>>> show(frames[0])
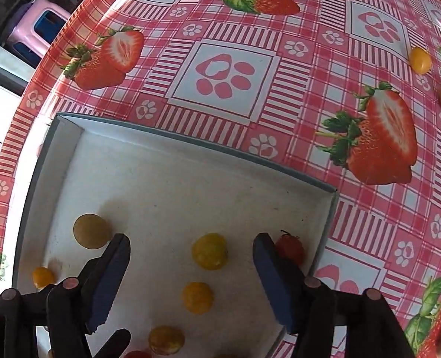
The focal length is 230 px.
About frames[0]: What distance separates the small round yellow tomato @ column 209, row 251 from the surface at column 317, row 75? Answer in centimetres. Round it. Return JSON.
{"answer_cm": 15}
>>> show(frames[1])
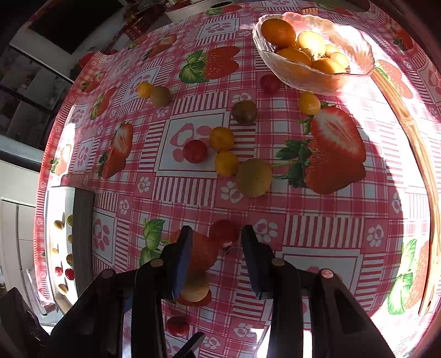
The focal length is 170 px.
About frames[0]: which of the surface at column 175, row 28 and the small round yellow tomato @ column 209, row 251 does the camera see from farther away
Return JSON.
{"answer": "surface at column 175, row 28"}
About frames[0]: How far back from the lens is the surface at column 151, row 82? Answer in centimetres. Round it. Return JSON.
{"answer_cm": 18}
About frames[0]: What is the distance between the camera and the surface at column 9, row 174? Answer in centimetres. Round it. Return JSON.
{"answer_cm": 15}
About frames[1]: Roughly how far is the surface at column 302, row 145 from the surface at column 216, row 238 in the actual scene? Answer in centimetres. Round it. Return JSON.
{"answer_cm": 10}
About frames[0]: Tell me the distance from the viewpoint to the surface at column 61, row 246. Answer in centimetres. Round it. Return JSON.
{"answer_cm": 16}
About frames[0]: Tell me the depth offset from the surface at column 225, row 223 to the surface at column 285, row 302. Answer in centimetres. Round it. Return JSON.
{"answer_cm": -7}
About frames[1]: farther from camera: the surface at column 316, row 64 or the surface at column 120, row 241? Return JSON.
{"answer": "surface at column 120, row 241"}
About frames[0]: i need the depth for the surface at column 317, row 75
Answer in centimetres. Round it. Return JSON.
{"answer_cm": 15}
